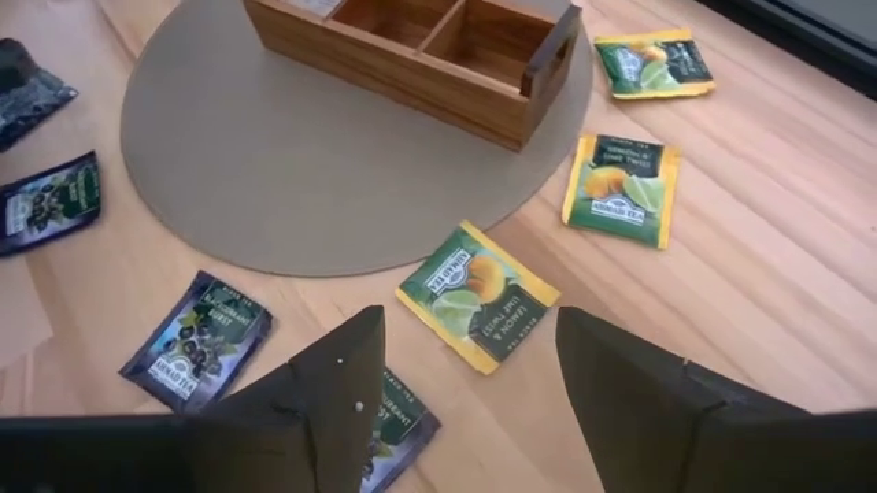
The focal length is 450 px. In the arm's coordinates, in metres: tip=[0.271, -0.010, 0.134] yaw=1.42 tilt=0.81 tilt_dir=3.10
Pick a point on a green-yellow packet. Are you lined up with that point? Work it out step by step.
Green-yellow packet: at (477, 296)
Spot straight below the gripper: (484, 401)
Gap right in the image ~ -0.001 m
Gap up in the image ~ 0.060 m
Image right, in the arm's axes = (cos(yaw), sin(yaw)) = (cos(1.42), sin(1.42)) = (0.150, 0.989)
Image up, in the arm's axes = (-sin(yaw), cos(yaw)) = (-0.989, 0.150)
Move = gap right * image right + gap up * image up = -0.001 * (0.150, 0.989) + 0.060 * (-0.989, 0.150) = (-0.059, 0.008) m
New position = tip + move = (0.271, -0.010) + (-0.059, 0.008) = (0.212, -0.002) m
Length of the move = sqrt((-0.059)**2 + 0.008**2) = 0.060 m
Lined up (within 0.02 m)? 0.060 >= 0.02, so no
